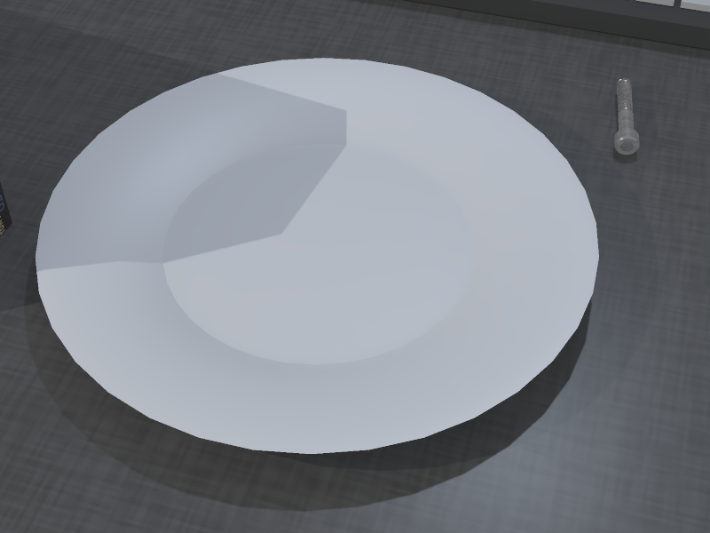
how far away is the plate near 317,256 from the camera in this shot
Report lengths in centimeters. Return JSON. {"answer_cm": 40.6}
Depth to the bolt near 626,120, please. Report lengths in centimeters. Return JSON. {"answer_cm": 45.3}
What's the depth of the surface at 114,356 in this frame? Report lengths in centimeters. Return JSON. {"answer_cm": 36.3}
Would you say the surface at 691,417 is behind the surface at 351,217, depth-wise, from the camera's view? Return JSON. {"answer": false}
